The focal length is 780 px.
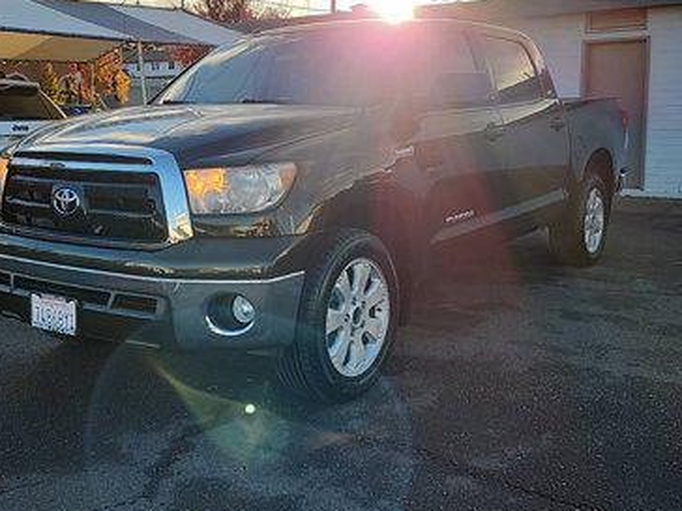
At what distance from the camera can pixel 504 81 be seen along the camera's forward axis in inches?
216

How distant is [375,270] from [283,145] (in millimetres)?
853

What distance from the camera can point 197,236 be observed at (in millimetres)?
3308

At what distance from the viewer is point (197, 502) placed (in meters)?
2.99

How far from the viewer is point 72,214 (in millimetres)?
3571

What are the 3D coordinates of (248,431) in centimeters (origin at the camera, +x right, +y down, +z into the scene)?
(-42, 80, 360)

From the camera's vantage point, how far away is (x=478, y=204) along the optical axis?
491 centimetres

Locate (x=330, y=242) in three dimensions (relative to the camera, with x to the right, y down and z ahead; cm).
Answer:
(-5, -6, 358)

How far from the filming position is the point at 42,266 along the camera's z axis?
353 centimetres

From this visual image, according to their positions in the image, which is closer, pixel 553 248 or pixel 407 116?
pixel 407 116

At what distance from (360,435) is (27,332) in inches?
103

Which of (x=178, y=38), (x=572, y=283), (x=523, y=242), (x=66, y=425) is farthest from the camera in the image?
(x=178, y=38)

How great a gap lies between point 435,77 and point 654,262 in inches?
150

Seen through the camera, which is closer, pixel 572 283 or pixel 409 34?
pixel 409 34

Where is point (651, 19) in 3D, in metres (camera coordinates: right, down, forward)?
(4.76, -3.63, 11.87)

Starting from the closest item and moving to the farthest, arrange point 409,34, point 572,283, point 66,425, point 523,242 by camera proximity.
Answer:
1. point 66,425
2. point 409,34
3. point 572,283
4. point 523,242

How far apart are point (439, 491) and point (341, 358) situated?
91 cm

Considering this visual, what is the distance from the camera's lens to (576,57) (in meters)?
12.7

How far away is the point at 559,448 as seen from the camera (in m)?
3.42

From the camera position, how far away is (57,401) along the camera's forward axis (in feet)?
12.9

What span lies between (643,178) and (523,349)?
8703 millimetres

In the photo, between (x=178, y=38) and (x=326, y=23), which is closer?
(x=326, y=23)

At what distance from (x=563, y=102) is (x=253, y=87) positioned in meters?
2.89
